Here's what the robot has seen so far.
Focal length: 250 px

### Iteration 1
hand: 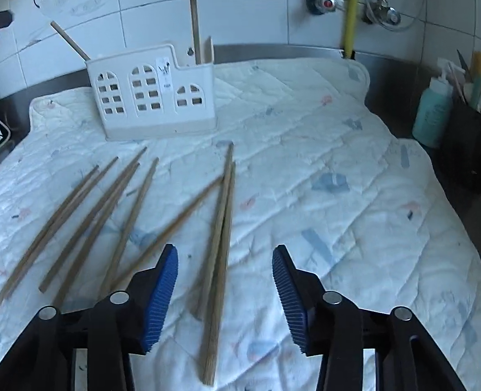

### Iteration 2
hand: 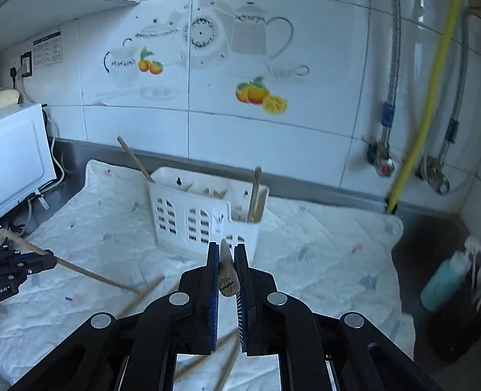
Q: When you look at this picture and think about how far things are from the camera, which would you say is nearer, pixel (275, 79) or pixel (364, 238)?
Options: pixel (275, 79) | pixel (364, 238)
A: pixel (275, 79)
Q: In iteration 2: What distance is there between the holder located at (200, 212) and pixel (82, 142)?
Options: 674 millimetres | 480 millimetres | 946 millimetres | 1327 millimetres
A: 480 millimetres
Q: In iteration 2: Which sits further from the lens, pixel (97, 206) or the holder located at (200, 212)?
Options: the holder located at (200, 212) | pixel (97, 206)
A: pixel (97, 206)
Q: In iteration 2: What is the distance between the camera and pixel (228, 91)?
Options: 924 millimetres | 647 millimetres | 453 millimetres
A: 453 millimetres
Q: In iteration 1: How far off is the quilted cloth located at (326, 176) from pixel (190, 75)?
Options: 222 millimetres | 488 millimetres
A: 222 millimetres
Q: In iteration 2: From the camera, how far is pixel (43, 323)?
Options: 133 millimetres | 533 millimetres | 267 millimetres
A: 267 millimetres
